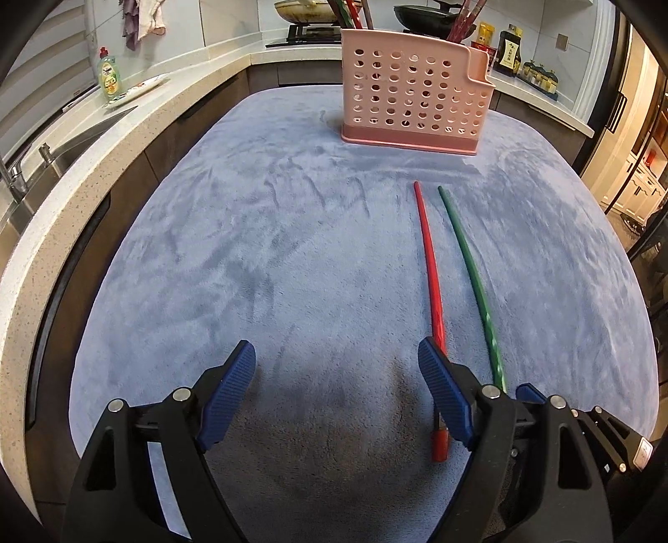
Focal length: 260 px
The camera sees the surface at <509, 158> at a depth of 286 millimetres.
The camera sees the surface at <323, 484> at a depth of 106 millimetres.
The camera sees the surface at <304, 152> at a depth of 272 millimetres.
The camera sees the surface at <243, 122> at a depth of 338 millimetres.
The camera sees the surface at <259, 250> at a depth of 194 millimetres.
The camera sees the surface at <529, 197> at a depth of 237 millimetres.
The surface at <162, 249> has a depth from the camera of 196 millimetres.
